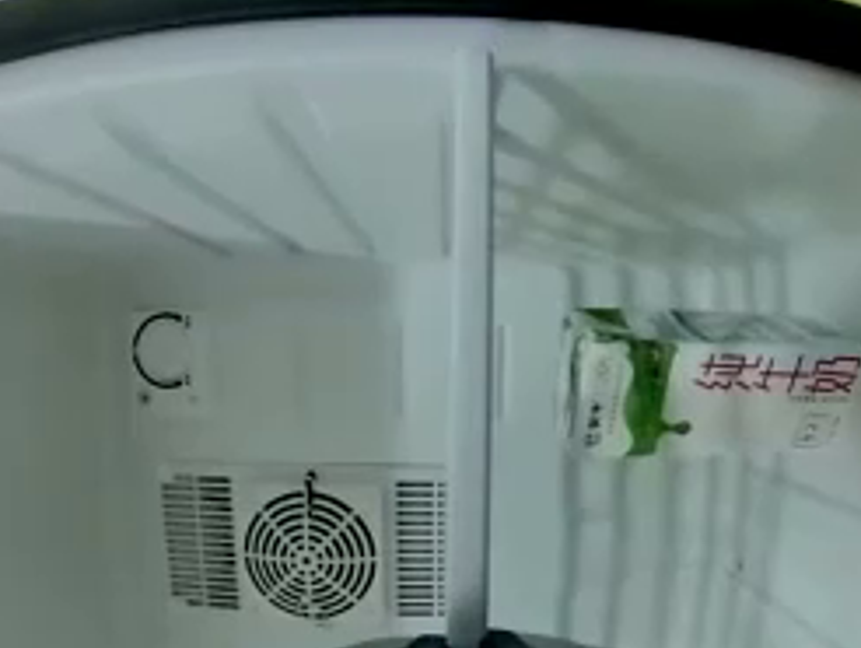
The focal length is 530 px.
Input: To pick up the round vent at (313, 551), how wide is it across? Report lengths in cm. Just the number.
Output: 8.0
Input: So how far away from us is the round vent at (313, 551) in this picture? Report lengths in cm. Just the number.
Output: 29.4
